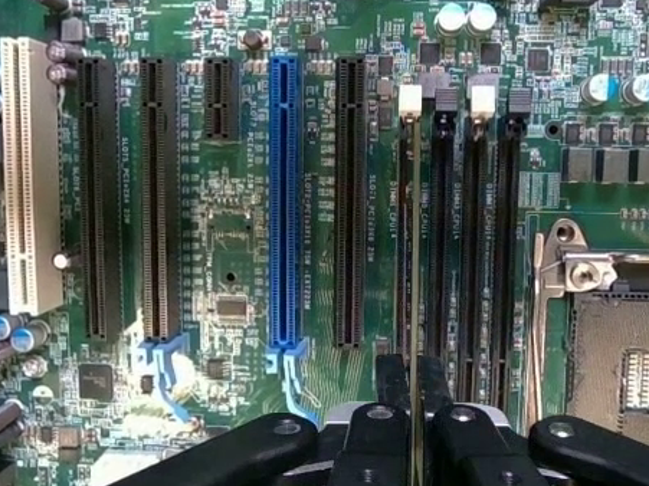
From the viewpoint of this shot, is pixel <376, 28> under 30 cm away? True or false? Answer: true
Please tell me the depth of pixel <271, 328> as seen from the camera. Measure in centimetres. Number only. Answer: 18.0
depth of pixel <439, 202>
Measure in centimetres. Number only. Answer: 17.3
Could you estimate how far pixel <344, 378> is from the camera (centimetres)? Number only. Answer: 18.7
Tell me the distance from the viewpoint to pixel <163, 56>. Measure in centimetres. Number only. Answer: 17.1
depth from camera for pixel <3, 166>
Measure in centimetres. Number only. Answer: 19.0
